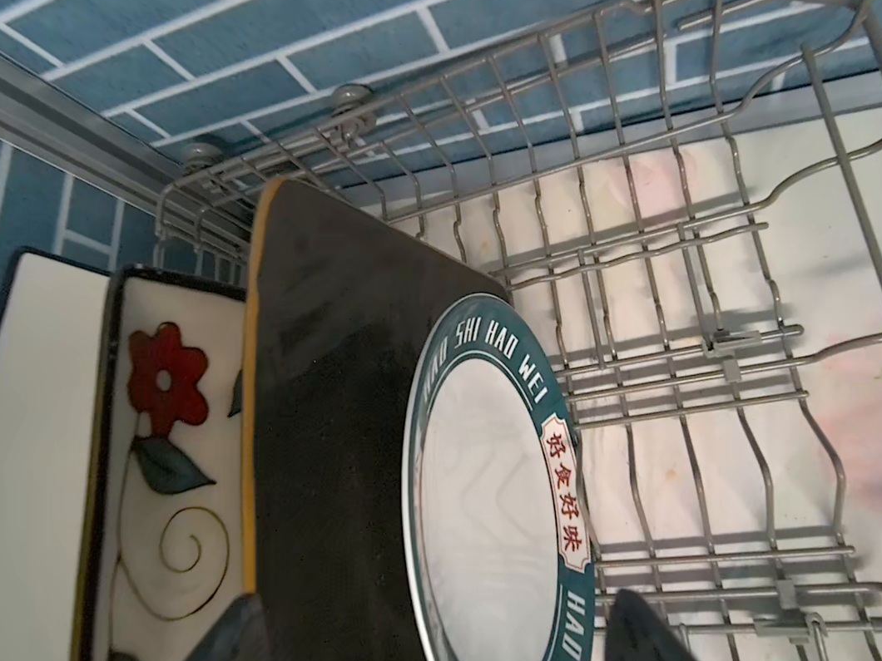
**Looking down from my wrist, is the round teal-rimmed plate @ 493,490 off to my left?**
no

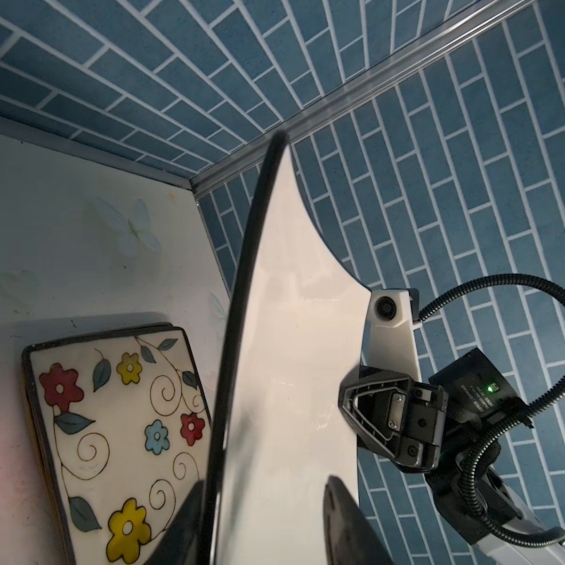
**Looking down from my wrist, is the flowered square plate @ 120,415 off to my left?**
yes

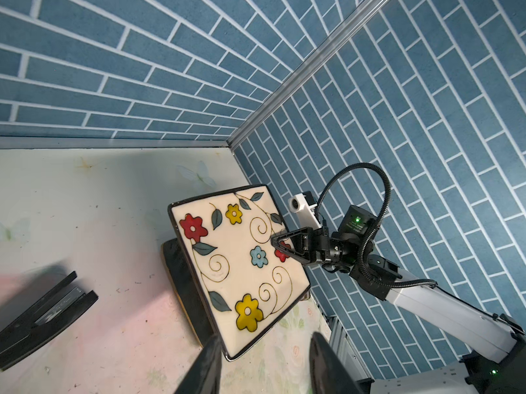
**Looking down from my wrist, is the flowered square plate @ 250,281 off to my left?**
yes

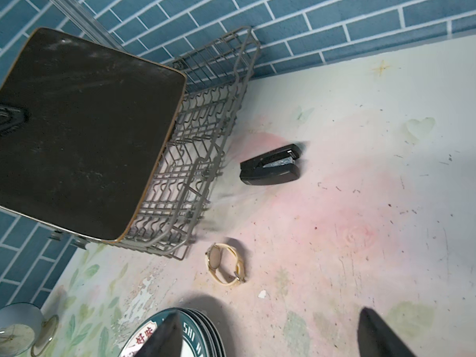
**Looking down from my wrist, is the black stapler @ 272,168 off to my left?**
no

